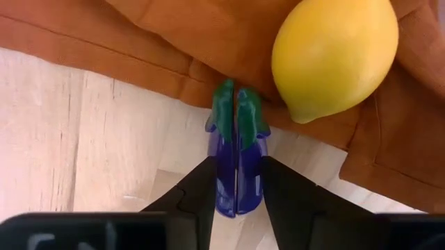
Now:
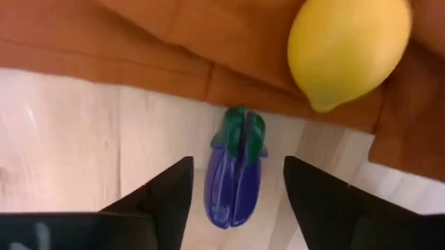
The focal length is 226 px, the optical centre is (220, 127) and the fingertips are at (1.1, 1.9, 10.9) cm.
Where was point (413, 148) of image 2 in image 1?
[382, 168]
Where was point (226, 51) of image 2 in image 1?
[206, 46]
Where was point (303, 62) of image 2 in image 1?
[289, 65]
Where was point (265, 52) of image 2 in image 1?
[249, 53]
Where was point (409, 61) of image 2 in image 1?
[390, 81]
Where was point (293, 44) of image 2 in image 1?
[280, 46]
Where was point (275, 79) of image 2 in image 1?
[256, 84]
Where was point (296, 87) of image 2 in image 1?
[277, 93]
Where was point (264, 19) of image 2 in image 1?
[252, 17]
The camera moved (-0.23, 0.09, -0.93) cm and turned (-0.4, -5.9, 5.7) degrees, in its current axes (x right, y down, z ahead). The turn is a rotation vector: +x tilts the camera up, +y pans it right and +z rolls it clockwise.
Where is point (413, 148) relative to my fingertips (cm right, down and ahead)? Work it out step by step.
Match in image 1: (382, 168)
Lens distortion: small
With the camera's turn undone = (382, 168) rotated by (0.4, 5.9, -5.7) degrees = (424, 151)
Disparity in x = 424 - 413 = 11 px
Pixels from centre = 424 - 220 = 204 px
Depth = (focal length * move right - pixels from centre * move ahead) / disparity = (226 * (-0.23) - 204 * (-0.93)) / 11 = (-51.98 - (-189.72)) / 11 = 137.74 / 11 = 12.5 cm
Right of the camera = (x - centre x) * depth / focal length = (413 - 220) * 12.5 / 226 = 10.7 cm
Down from the camera = (y - centre y) * depth / focal length = (148 - 127) * 12.5 / 226 = 1.2 cm
Offset = (right, down, depth) - fingertips = (10.7, 1.2, 12.5) - (1.1, 1.9, 10.9) = (9.6, -0.7, 1.6) cm
Would closing now pinch that exact spot? no
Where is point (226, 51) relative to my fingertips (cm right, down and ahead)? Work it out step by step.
Match in image 1: (206, 46)
Lens distortion: small
With the camera's turn undone = (206, 46) rotated by (0.4, 5.9, -5.7) degrees = (221, 45)
Disparity in y = 45 - 51 = -6 px, too small to triangulate
Estimated depth ~ 10.6 cm
Right of the camera = (x - centre x) * depth / focal length = (226 - 220) * 10.6 / 226 = 0.3 cm
Down from the camera = (y - centre y) * depth / focal length = (51 - 127) * 10.6 / 226 = -3.6 cm
Offset = (right, down, depth) - fingertips = (0.3, -3.6, 10.6) - (1.1, 1.9, 10.9) = (-0.8, -5.5, -0.3) cm
Would closing now pinch that exact spot? no
